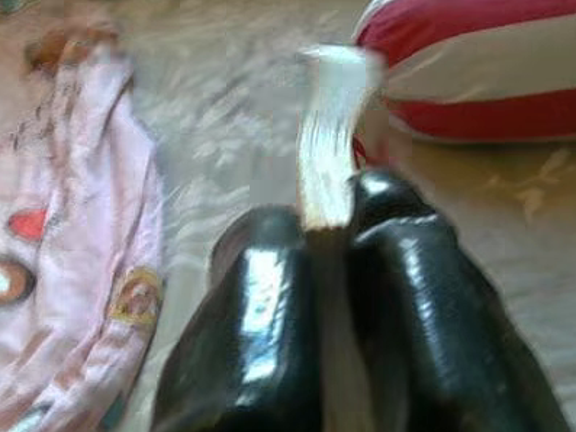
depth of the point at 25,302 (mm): 588
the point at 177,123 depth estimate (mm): 850
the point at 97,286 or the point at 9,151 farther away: point at 9,151
